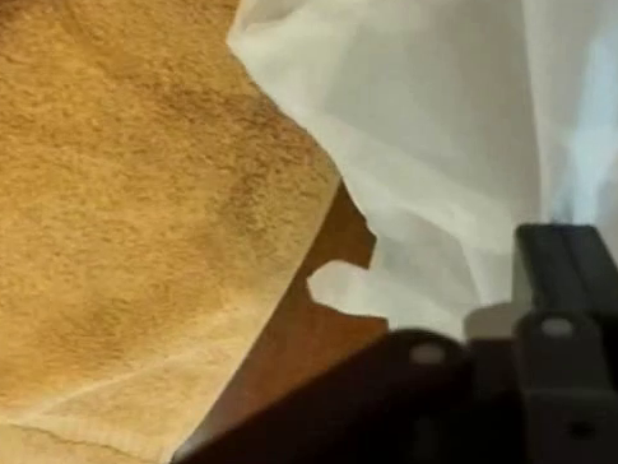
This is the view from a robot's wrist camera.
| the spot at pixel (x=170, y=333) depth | 346mm |
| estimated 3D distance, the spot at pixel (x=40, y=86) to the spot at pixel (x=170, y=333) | 107mm |
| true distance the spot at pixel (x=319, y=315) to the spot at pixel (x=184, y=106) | 105mm |
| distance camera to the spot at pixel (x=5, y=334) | 386mm |
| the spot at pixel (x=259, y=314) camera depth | 345mm |
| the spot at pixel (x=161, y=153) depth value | 290mm |
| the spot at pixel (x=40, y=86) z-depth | 280mm |
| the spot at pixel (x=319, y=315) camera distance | 345mm |
